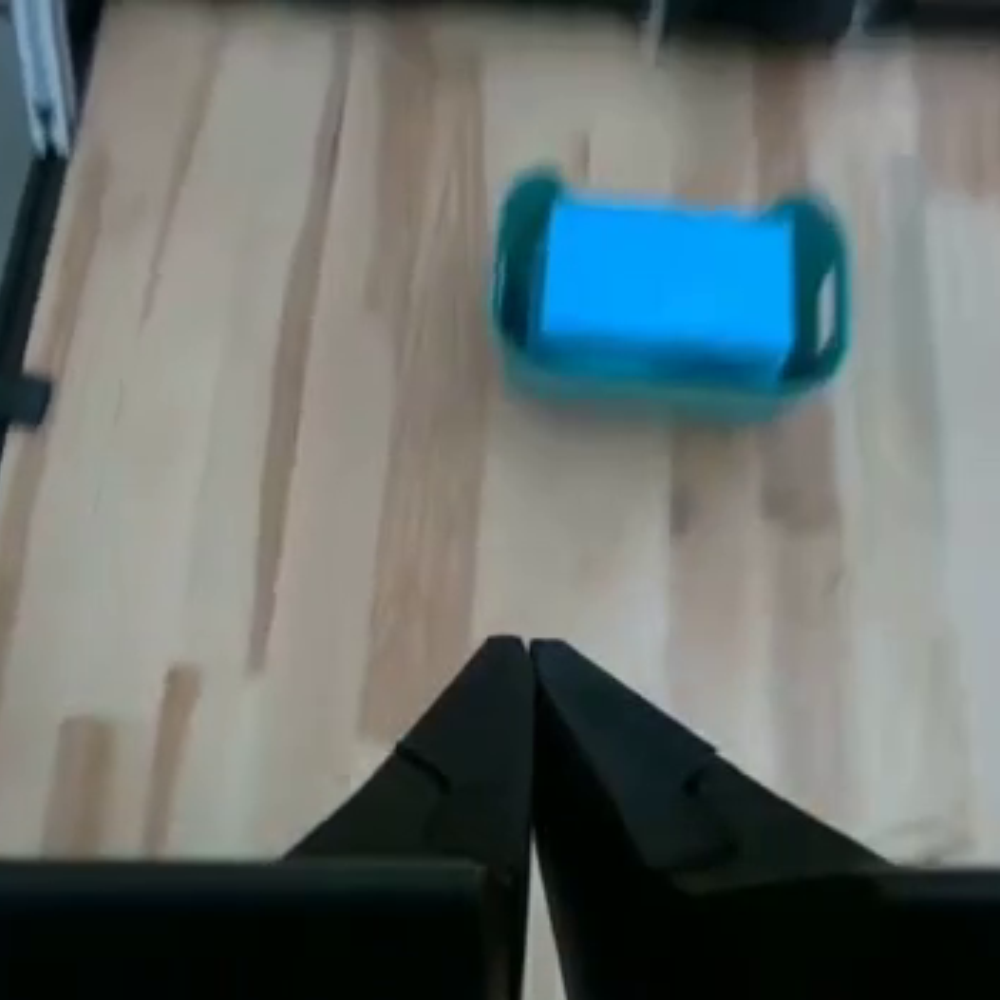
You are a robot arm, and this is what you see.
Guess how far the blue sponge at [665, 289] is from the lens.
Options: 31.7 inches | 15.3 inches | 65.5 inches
15.3 inches
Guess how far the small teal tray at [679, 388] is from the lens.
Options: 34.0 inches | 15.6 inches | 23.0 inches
15.6 inches
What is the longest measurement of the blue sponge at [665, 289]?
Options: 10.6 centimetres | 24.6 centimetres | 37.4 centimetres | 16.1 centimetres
10.6 centimetres
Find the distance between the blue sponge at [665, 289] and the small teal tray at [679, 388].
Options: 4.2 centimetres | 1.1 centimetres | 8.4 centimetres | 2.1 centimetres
4.2 centimetres
